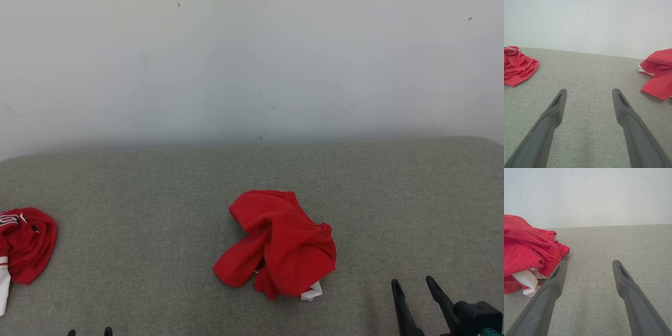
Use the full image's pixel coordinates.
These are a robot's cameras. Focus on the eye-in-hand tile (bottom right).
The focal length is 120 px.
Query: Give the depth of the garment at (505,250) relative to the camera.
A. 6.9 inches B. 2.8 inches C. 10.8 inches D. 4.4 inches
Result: A
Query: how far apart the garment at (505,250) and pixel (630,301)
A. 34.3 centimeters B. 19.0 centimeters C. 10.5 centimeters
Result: B
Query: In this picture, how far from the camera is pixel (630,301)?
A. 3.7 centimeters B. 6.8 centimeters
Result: B
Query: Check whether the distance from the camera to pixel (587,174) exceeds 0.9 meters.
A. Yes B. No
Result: B
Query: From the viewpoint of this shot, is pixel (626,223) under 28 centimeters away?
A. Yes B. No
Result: B
